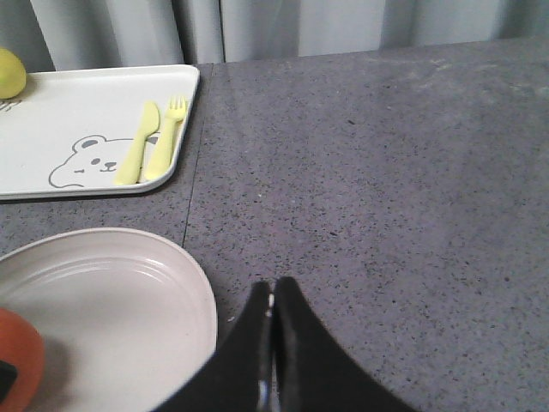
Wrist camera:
Q: From the camera's point of view, is point (391, 137) more than 190 mm away? Yes or no?
A: yes
Q: How far away does point (343, 103) sit from the point where this was shot? Answer in millimetres. Use a full sentence.
A: From the look of it, point (343, 103) is 512 mm from the camera.
Q: From where the camera is, is point (548, 253) the more distant one compared to point (159, 58)? Yes or no?
A: no
Q: For this image, determine the depth of point (469, 15). Answer in millimetres. Use a full sentence.
A: The range from the camera to point (469, 15) is 618 mm.
Q: Which is more close to camera, point (175, 311) or point (71, 75)? Use a full sentence.
A: Out of point (175, 311) and point (71, 75), closest to the camera is point (175, 311).
